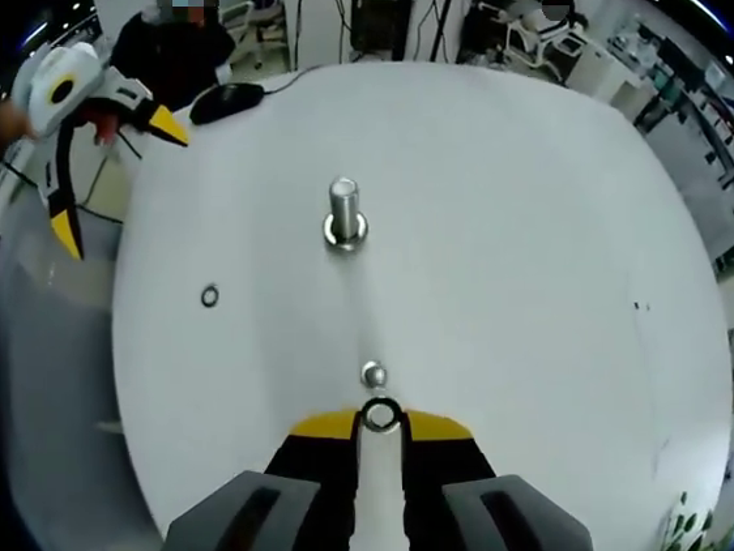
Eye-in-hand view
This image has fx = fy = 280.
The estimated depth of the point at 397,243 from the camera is 0.233 metres.
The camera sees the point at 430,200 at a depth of 0.252 metres.
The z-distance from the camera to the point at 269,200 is 0.247 metres.
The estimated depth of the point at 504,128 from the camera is 0.309 metres.
